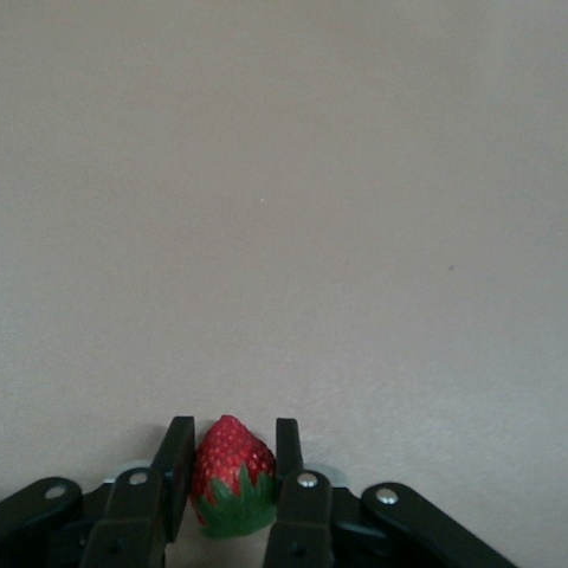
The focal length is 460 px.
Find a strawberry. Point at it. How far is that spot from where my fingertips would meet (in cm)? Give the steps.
Where the fingertips would meet: at (234, 462), depth ≈ 16.4 cm
Strawberry: at (233, 468), depth ≈ 13.9 cm
Forward = object depth - fingertip depth = 13.9 - 16.4 = -2.5 cm
Right of the fingertips ≈ 0.1 cm
Down from the fingertips ≈ -0.8 cm
Straight-line distance = √(forward² + right² + down²) = √((-2.5)² + 0.1² + (-0.8)²) = 2.6 cm
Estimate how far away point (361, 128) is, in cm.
23.9
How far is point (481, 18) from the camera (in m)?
0.296
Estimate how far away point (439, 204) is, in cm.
22.9
